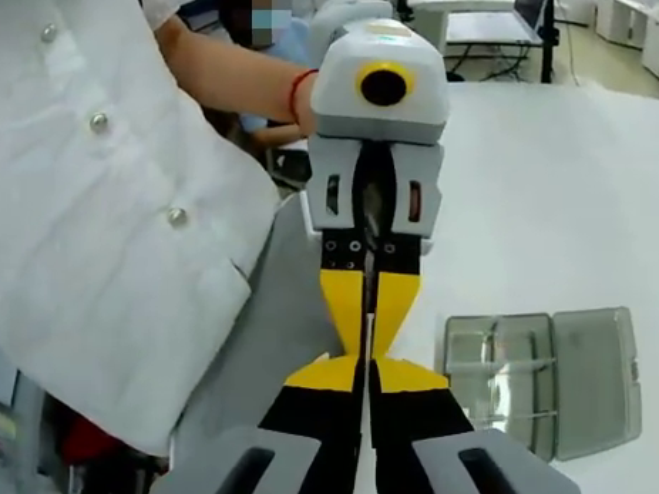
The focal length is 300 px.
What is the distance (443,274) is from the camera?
1.182 feet

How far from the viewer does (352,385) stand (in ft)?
0.29

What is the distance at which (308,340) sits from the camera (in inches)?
11.37

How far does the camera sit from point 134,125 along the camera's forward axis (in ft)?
0.53

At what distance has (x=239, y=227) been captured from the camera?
240 millimetres

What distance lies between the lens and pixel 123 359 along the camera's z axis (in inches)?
5.87

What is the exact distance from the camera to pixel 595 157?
0.37m

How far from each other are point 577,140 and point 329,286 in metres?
0.58

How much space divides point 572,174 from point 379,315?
46.7cm

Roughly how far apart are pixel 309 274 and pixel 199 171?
150mm

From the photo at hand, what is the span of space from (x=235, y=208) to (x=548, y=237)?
0.39 m

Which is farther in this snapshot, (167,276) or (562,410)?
(562,410)

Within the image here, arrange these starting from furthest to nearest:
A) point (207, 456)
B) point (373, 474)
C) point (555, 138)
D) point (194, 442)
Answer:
point (555, 138)
point (373, 474)
point (194, 442)
point (207, 456)

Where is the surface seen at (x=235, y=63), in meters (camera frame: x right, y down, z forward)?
(-0.107, -0.193, 0.270)

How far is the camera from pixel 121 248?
0.15m

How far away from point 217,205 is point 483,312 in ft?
0.99

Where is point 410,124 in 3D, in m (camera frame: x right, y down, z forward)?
(0.043, -0.066, 0.150)

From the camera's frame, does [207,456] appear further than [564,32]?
No

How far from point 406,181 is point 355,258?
0.05m

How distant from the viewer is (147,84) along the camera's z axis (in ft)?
0.56

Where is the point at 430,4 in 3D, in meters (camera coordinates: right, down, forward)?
(0.603, -1.555, 1.397)

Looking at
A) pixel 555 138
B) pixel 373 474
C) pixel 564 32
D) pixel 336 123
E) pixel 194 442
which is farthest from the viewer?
pixel 564 32

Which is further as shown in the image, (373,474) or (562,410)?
(373,474)
